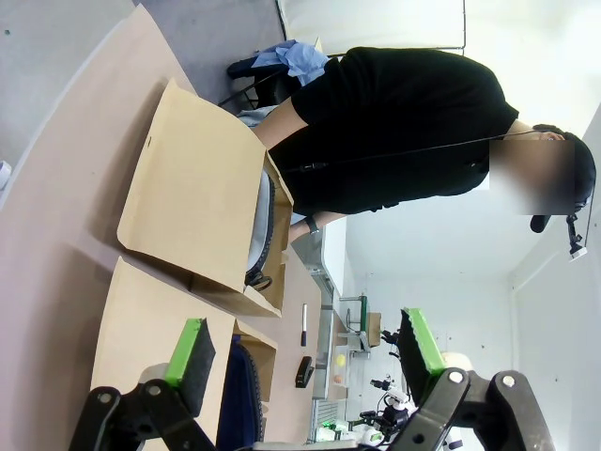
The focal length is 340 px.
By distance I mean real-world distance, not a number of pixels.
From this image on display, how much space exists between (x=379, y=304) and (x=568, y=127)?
3253 mm

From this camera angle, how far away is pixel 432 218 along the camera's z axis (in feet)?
12.248

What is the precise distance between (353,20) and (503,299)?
3873mm

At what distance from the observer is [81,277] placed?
27.9 cm

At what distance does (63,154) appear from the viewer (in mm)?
258

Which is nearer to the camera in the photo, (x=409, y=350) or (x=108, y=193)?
(x=409, y=350)

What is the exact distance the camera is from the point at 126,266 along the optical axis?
0.273m

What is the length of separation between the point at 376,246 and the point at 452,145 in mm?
3798

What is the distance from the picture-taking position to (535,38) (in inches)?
91.66

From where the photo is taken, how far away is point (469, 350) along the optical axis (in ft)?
12.042

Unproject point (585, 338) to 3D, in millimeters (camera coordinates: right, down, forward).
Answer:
(2765, 1049, 2341)

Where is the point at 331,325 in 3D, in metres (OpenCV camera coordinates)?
(0.206, 0.626, 2.179)

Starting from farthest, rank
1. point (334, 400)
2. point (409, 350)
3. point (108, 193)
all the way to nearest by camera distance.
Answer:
point (334, 400) > point (108, 193) > point (409, 350)

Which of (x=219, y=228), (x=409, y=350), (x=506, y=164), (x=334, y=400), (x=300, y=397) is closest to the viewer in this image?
(x=409, y=350)

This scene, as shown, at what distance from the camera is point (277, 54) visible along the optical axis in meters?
2.056

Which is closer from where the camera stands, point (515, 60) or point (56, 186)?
point (56, 186)

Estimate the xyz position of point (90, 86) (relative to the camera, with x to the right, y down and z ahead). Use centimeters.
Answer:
(-21.6, -14.8, 28.1)

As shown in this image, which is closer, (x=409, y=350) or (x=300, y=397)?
(x=409, y=350)

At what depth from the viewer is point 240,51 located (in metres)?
2.327

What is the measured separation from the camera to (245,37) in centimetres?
240.4

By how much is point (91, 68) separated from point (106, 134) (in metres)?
0.076

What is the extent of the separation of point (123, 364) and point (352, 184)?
670mm

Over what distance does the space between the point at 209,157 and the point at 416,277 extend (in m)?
4.427
